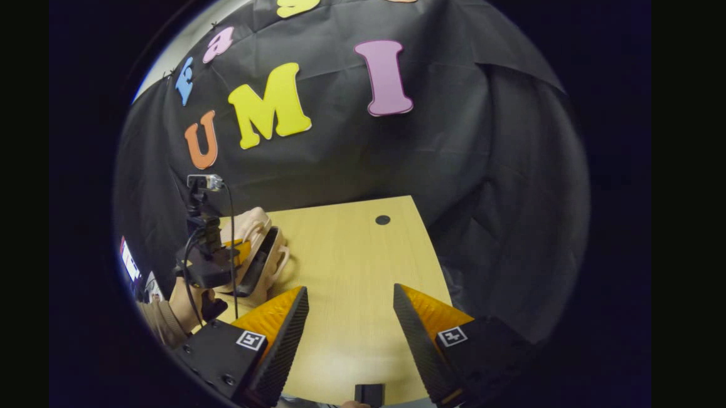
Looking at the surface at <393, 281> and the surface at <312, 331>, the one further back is the surface at <393, 281>.
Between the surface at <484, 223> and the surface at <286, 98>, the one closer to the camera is the surface at <286, 98>.
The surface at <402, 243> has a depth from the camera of 60.7 centimeters.
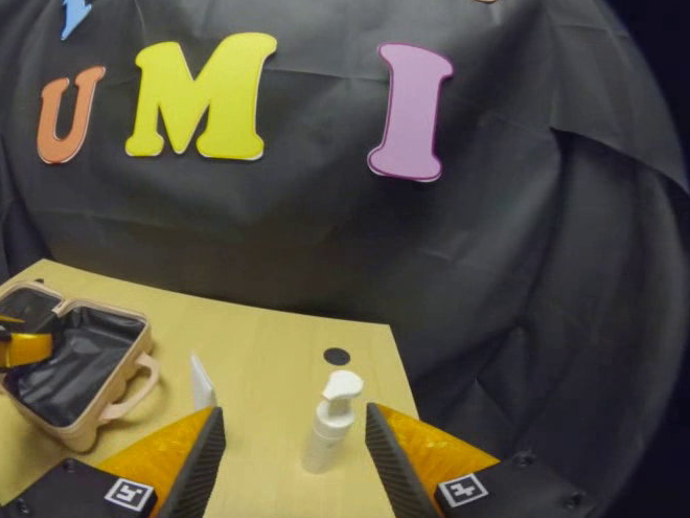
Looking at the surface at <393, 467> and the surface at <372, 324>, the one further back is the surface at <372, 324>.
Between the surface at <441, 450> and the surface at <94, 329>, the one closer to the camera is the surface at <441, 450>.
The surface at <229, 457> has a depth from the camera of 35.9 centimeters.
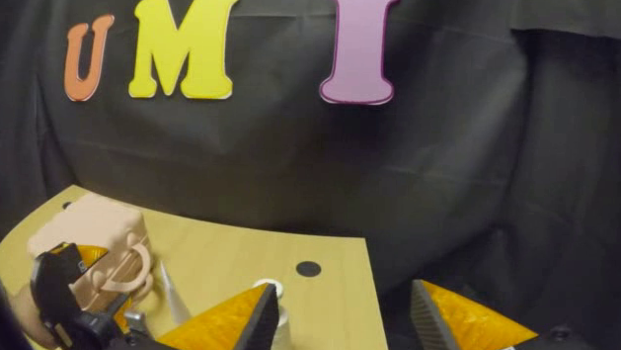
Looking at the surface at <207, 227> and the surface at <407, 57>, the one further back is the surface at <207, 227>.
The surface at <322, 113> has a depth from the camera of 67.2 centimeters.
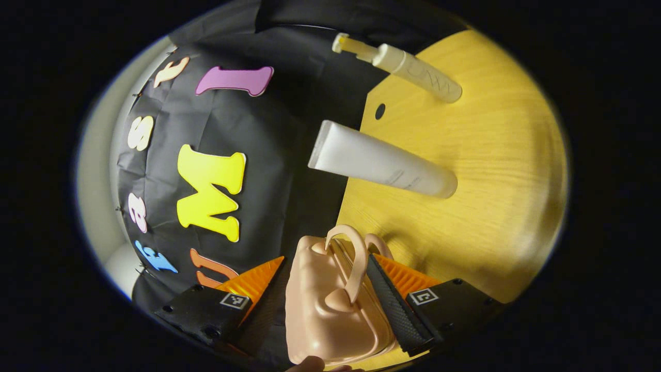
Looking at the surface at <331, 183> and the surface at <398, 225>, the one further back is the surface at <331, 183>.
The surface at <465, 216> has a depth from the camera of 14.6 centimeters.
